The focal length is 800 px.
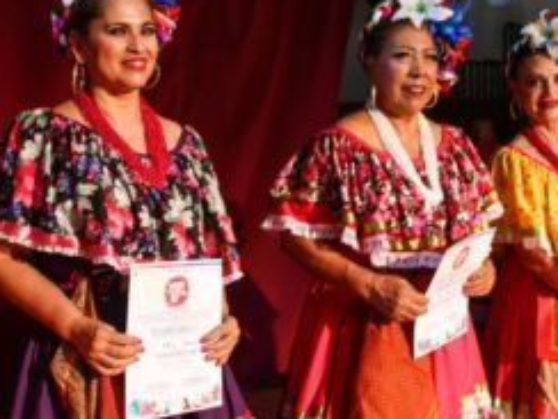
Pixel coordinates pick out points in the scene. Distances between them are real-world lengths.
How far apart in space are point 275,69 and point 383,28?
1672 mm

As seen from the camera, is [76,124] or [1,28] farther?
[1,28]

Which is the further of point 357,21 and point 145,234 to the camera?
point 357,21

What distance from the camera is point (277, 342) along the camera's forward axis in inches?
156

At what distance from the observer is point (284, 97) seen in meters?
3.85

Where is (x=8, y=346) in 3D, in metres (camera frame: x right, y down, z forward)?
(-1.00, 0.51, 3.00)

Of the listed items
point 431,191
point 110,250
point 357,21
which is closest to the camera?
point 110,250

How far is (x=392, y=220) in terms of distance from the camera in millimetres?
2005

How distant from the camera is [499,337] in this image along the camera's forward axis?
8.16 feet

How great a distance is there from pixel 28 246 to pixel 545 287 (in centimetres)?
149

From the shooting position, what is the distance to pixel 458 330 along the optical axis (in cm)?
207

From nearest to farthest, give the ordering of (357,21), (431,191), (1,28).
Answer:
(431,191) < (1,28) < (357,21)

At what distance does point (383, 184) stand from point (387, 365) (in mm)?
443

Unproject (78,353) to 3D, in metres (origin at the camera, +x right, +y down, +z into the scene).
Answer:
(-0.40, 0.28, 1.60)

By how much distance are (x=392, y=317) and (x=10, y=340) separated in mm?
1685

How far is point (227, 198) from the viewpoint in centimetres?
362

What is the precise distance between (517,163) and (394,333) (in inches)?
27.6

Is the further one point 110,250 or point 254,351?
point 254,351

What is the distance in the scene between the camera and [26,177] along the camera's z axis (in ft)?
5.24

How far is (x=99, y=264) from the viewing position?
1.61m

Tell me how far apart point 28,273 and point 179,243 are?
0.30 m

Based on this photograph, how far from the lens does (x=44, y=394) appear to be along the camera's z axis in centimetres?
162

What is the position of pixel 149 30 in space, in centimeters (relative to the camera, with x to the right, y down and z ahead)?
(-29, -40, 177)
